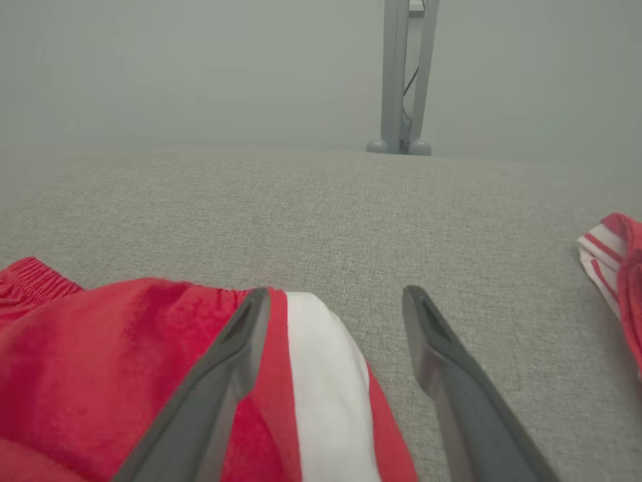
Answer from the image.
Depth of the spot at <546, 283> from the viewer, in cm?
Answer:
17.5
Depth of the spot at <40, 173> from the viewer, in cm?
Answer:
33.8
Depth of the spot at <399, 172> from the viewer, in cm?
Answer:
28.9
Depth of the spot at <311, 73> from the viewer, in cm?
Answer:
54.4
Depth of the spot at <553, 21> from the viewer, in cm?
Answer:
43.1
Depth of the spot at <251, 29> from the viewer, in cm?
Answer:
51.8
